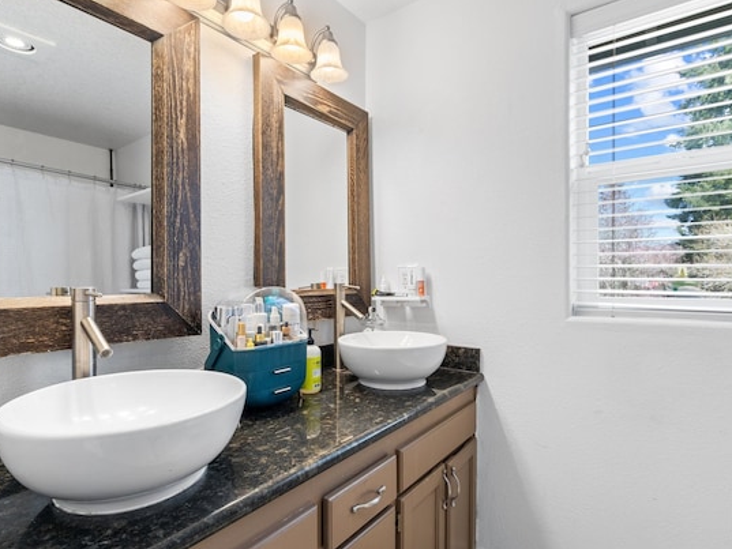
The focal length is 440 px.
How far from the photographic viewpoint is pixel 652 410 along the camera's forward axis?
1.31 metres

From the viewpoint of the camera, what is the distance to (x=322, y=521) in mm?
911

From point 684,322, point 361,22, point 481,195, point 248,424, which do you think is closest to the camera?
point 248,424

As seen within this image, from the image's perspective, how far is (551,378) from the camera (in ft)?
4.85

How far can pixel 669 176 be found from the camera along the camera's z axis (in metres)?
1.35

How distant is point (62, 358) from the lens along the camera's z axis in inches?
40.4

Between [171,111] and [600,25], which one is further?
[600,25]

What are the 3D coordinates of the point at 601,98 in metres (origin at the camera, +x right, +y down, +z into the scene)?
(0.79, -0.59, 1.45)

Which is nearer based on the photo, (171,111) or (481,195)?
(171,111)

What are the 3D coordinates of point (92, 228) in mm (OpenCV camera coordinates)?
(-679, -115, 1102)

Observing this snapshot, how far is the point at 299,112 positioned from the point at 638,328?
4.45 ft

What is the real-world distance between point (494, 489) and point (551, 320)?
66 cm

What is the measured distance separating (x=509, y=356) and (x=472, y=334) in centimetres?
16

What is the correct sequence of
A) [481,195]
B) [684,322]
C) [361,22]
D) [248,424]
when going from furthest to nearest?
1. [361,22]
2. [481,195]
3. [684,322]
4. [248,424]

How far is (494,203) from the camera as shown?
159 centimetres

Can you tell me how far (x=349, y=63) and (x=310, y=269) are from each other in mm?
908

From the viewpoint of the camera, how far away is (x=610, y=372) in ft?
4.51

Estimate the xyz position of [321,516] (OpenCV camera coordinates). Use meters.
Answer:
(-0.09, 0.50, 0.91)

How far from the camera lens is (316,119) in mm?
1691

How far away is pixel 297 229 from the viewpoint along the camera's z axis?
1.58 m

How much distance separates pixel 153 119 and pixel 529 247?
4.03 feet

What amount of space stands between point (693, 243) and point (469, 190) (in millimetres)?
726

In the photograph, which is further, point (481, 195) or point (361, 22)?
point (361, 22)
